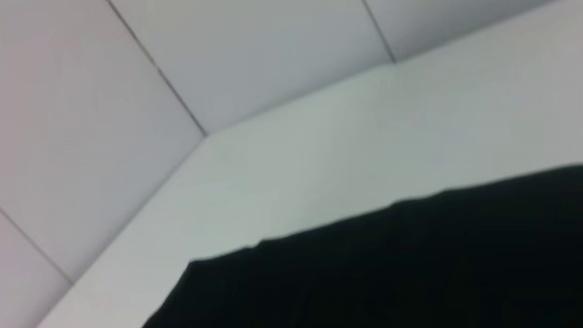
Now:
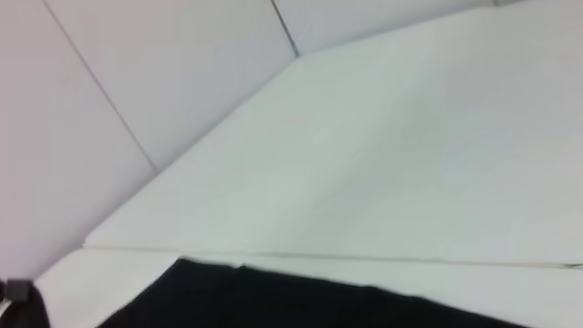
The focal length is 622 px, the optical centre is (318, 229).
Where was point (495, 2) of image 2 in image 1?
[393, 59]
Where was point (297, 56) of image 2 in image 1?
[205, 135]
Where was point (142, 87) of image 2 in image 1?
[42, 195]
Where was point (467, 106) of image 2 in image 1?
[386, 171]
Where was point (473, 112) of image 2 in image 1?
[393, 177]
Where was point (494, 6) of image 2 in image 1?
[393, 64]
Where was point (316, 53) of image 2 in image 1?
[225, 130]
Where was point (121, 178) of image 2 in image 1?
[31, 298]
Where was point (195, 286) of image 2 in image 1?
out of view
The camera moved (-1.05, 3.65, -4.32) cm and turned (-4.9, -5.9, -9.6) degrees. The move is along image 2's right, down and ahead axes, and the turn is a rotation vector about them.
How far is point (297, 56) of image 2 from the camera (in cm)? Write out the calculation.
Same point in image 1: (205, 135)
Lens distortion: small
Without the rotation = (205, 135) rotated by (4.9, 5.9, 9.6) degrees = (290, 69)
Disparity in y = 69 - 56 = 13 px
Pixels from centre = 69 - 229 = -160 px
Depth = (focal length * move down - pixels from centre * move ahead) / disparity = (622 * 3.65 - (-160) * (-4.32)) / 13 = (2270.3 - 691.2) / 13 = 1579.1 / 13 = 121.5 cm
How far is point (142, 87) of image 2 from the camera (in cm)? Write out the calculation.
Same point in image 1: (42, 195)
Lens distortion: small
Without the rotation = (42, 195) rotated by (4.9, 5.9, 9.6) degrees = (126, 105)
Disparity in y = 105 - 87 = 18 px
Pixels from centre = 105 - 229 = -124 px
Depth = (focal length * move down - pixels from centre * move ahead) / disparity = (622 * 3.65 - (-124) * (-4.32)) / 18 = (2270.3 - 535.68) / 18 = 1734.62 / 18 = 96.4 cm
